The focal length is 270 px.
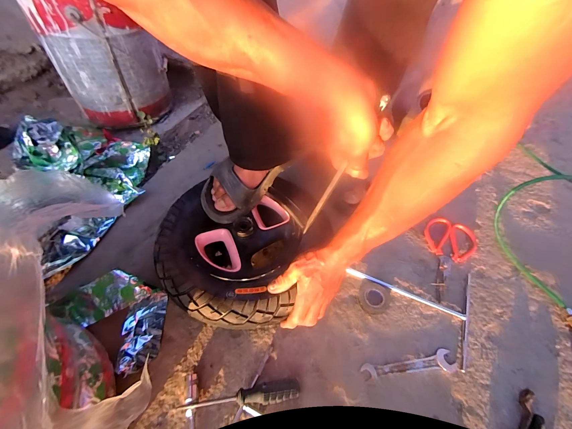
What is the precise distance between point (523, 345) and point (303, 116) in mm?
584

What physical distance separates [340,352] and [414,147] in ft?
1.194

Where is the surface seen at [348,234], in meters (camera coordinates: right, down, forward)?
(0.086, 0.027, 0.367)

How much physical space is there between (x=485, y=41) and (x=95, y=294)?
0.608 metres

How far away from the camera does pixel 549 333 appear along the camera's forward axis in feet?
1.584

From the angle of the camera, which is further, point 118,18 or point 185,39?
point 118,18

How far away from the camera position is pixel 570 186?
69.6 centimetres

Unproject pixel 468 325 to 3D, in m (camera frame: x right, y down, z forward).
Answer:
(0.331, 0.201, 0.484)

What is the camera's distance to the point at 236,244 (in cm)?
49.9

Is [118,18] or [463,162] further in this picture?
[118,18]

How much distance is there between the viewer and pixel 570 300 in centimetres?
52.3

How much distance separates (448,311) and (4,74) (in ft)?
4.729

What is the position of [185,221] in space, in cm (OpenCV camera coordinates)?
(-19.5, 1.4, 52.0)

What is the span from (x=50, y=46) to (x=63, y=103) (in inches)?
16.39

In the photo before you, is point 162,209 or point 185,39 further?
point 162,209

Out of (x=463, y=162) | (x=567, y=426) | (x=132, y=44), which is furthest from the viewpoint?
(x=132, y=44)

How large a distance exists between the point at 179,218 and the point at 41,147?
427mm

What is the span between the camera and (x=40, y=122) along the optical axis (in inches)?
26.03

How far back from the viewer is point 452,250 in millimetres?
577

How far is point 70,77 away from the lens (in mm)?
690

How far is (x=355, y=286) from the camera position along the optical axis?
533 mm

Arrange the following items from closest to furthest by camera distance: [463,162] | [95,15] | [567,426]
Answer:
[463,162]
[567,426]
[95,15]

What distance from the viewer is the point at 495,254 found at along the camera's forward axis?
56.9 centimetres
